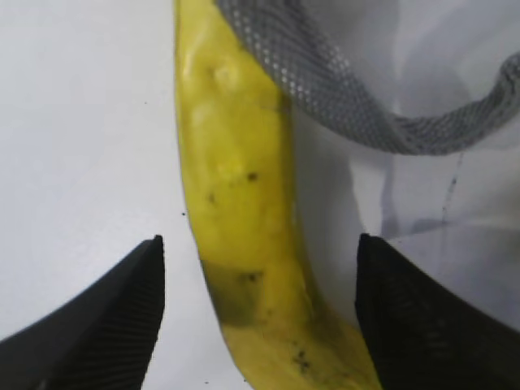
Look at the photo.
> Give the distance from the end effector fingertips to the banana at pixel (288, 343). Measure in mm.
24 mm
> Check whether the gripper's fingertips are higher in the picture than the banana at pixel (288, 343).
yes
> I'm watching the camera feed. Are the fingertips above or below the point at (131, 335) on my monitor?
above
